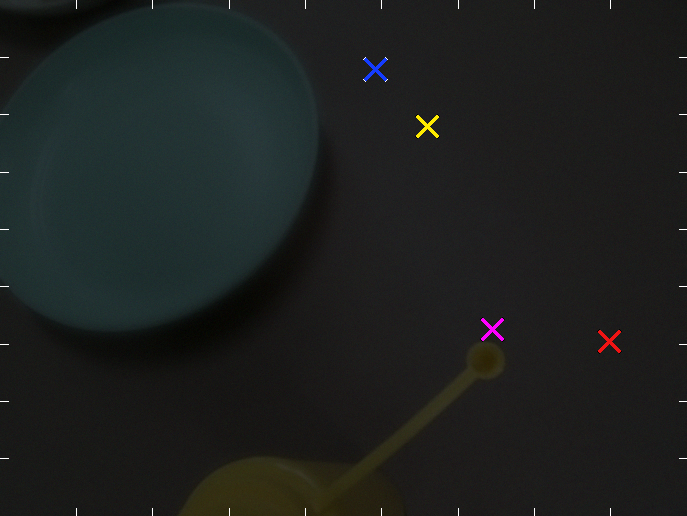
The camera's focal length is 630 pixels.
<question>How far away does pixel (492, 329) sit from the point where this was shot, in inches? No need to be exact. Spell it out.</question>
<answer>Twelve inches</answer>
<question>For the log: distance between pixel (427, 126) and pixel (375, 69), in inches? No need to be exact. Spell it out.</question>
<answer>Two inches</answer>
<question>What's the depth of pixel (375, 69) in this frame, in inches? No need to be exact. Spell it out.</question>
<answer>Fifteen inches</answer>
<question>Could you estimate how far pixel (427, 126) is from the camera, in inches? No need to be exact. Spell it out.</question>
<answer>Fourteen inches</answer>
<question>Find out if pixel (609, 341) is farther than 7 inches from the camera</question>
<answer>Yes</answer>
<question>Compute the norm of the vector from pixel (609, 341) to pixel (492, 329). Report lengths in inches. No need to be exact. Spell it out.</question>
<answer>Two inches</answer>
